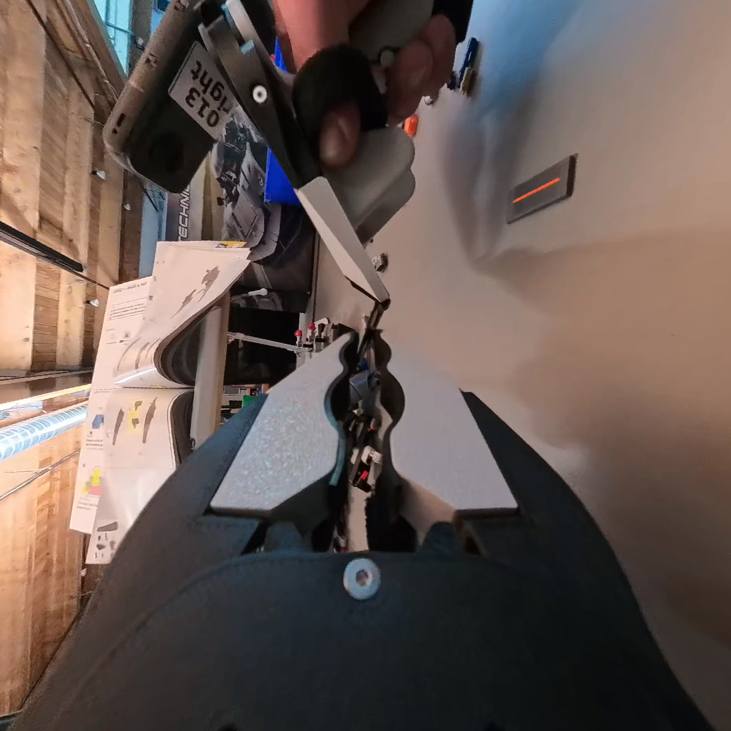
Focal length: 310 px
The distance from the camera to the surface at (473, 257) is 18.1 cm.
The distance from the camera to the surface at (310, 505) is 6.8 cm.
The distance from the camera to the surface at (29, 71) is 344.3 cm.
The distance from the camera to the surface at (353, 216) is 15.0 cm.
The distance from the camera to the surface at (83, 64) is 440.8 cm.
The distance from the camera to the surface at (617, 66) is 11.4 cm.
